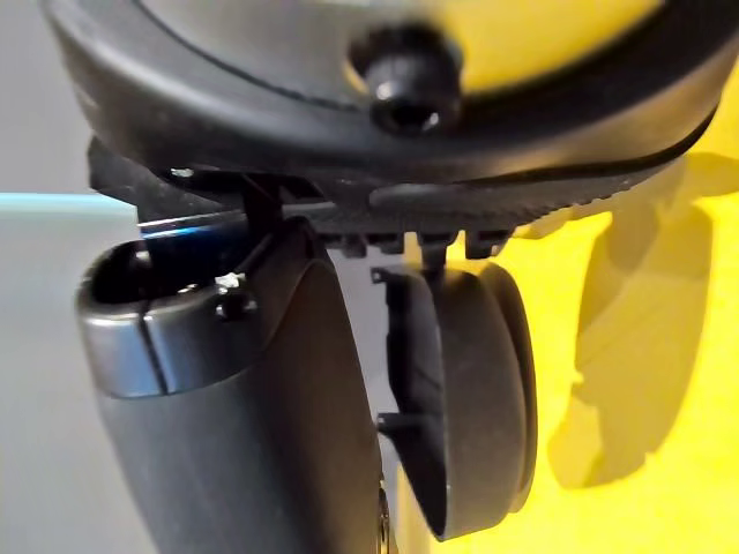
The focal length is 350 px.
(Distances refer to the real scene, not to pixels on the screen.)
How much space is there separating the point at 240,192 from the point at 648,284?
0.373 feet

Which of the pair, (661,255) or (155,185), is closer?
(155,185)

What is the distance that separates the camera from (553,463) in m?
0.142

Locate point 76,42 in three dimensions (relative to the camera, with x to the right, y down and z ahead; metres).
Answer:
(-0.038, -0.031, 0.044)

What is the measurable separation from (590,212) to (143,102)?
5.25 inches

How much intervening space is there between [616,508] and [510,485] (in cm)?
4.4

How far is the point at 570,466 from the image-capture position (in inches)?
5.24

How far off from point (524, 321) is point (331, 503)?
0.121m

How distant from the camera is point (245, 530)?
5.6cm

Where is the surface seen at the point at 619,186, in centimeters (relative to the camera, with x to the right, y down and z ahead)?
(4.8, -1.9, 6.9)

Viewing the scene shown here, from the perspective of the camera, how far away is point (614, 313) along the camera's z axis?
0.116 metres

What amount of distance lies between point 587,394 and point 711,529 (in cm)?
4.8

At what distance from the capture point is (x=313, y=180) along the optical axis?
0.196ft

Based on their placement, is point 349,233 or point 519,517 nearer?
point 349,233

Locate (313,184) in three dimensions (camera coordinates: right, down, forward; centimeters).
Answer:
(-1.1, -1.7, 6.2)

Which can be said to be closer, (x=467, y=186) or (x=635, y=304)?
(x=467, y=186)

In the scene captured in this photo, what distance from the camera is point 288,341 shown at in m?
0.060

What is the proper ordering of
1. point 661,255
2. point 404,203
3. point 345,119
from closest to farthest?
point 345,119 < point 404,203 < point 661,255

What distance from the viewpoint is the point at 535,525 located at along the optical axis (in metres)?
0.152

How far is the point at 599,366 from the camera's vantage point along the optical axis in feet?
0.396

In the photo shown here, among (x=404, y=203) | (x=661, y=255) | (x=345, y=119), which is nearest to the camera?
(x=345, y=119)

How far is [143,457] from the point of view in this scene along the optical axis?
0.175 feet

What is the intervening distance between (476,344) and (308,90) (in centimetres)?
12.1
